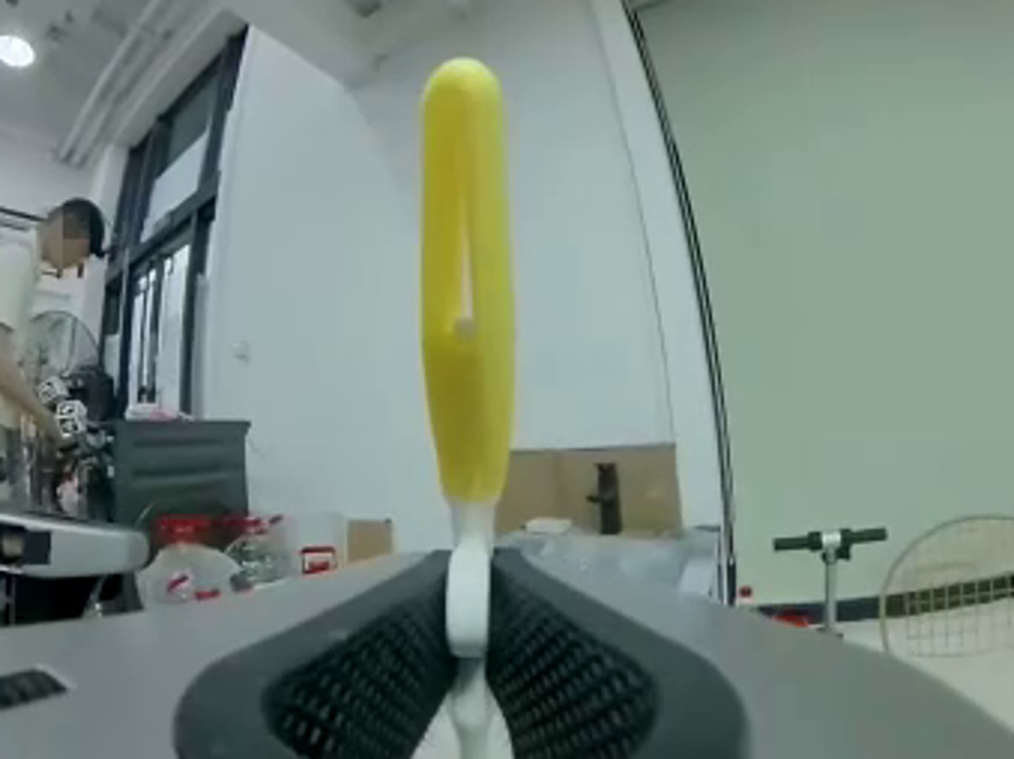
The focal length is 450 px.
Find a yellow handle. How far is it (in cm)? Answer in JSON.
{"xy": [480, 428], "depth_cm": 9.6}
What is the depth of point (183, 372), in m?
2.927
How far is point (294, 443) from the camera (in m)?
1.808
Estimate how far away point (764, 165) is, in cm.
118.6
